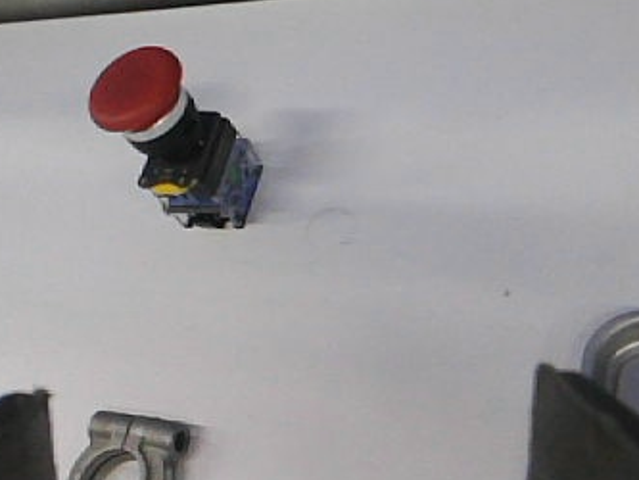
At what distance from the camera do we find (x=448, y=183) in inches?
14.12

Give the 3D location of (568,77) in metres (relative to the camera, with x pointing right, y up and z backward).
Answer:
(0.095, 0.062, -0.364)

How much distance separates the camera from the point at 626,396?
0.29m

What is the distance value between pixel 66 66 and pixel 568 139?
275mm

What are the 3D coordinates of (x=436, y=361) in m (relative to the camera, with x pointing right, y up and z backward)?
(0.039, -0.041, -0.321)

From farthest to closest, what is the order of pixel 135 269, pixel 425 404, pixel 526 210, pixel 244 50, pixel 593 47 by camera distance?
pixel 244 50, pixel 135 269, pixel 593 47, pixel 526 210, pixel 425 404

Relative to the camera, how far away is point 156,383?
360mm

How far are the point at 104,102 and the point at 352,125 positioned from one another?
0.351 ft

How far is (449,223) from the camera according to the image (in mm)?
349

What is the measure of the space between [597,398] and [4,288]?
358 millimetres

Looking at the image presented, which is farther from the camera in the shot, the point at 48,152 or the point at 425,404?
the point at 48,152

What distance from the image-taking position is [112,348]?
0.38 metres

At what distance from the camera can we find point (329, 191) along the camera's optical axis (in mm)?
379

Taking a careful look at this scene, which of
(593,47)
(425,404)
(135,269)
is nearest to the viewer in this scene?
(425,404)

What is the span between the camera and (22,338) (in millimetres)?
400

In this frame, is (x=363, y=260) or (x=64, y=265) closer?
(x=363, y=260)

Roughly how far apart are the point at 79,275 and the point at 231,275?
0.08 meters

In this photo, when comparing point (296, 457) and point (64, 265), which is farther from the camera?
point (64, 265)

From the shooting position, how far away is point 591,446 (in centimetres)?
9.7

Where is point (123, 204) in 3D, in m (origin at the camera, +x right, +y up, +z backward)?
(-0.088, 0.016, -0.420)

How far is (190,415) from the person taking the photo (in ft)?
1.14

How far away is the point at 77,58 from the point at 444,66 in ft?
0.69

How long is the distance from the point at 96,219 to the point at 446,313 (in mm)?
175
